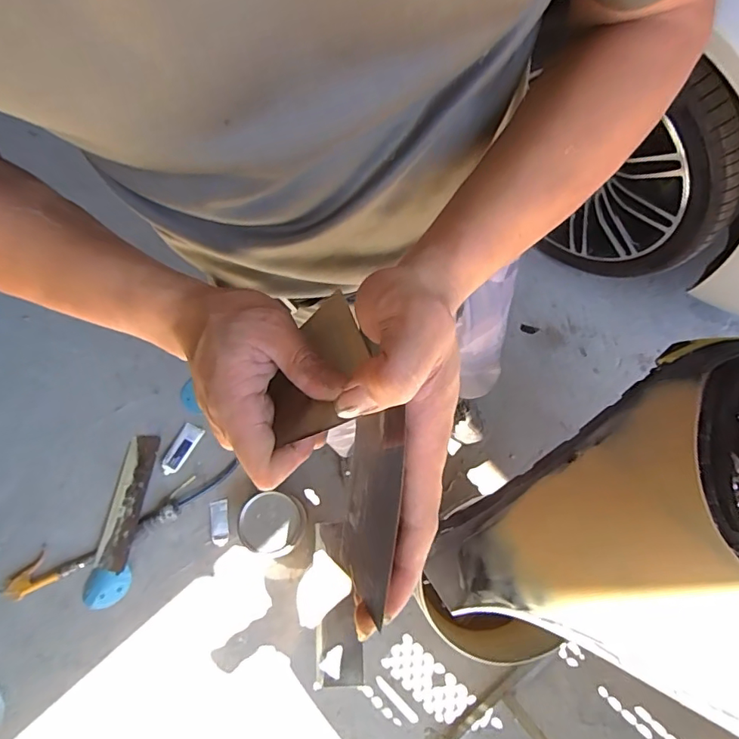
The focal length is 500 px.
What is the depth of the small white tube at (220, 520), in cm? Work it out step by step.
Edge pixels: (218, 500), (221, 547)
Physical size: about 12.0 cm
Size in pixels = sqrt((221 - 218)^2 + (547 - 500)^2) = 47 px
Distance = focal length * physical size / size in pixels = 500 * 12.0 / 47 = 127.7 cm
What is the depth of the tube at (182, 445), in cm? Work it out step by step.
Edge pixels: (196, 426), (163, 474)
Physical size: about 15.6 cm
Size in pixels = sqrt((196 - 163)^2 + (474 - 426)^2) = 58 px
Distance = focal length * physical size / size in pixels = 500 * 15.6 / 58 = 134.5 cm
